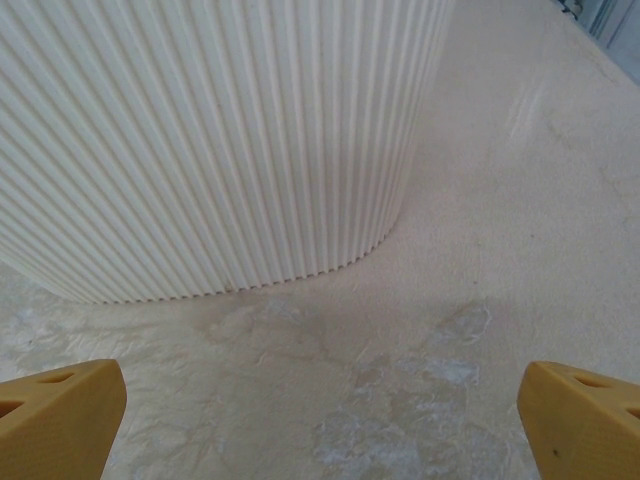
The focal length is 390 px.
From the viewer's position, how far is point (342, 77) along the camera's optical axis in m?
0.103

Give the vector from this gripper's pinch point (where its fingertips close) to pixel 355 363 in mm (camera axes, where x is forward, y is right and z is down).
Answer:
(65, 15, 17)

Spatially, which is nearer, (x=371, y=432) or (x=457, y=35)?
(x=371, y=432)

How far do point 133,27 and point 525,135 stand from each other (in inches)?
8.97

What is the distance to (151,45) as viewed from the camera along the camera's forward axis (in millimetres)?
84

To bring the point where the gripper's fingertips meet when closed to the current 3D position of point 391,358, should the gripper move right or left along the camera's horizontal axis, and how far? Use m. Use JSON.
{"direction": "right", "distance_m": 0.029}

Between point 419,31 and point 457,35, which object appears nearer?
point 419,31

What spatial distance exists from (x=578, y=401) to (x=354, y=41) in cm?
9.1

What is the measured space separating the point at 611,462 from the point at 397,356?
3.77 inches

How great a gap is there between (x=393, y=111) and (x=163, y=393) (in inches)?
5.37

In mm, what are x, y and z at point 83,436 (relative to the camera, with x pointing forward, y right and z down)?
(81, -48, 41)

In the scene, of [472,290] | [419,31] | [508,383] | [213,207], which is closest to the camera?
[419,31]

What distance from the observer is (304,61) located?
9.5 centimetres

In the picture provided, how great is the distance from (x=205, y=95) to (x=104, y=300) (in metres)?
0.124

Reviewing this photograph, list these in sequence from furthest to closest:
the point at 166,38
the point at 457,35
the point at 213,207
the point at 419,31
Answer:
the point at 457,35, the point at 213,207, the point at 419,31, the point at 166,38

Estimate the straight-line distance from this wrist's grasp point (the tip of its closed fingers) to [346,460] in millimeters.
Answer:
64

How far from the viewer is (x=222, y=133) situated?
106 millimetres

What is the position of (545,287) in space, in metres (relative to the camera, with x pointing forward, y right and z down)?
(0.175, 0.102, 0.022)

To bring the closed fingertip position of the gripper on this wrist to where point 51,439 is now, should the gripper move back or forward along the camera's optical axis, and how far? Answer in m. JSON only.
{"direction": "back", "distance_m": 0.022}

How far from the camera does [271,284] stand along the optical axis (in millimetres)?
179

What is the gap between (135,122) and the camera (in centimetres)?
9.9

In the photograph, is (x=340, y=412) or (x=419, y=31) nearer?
(x=419, y=31)

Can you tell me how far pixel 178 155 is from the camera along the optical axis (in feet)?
0.362

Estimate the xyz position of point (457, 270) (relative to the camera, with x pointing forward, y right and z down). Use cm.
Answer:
(18.3, 6.5, 1.5)

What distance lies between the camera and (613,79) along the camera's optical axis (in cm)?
26.7

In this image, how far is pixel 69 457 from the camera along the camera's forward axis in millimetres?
77

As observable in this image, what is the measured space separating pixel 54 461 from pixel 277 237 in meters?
0.095
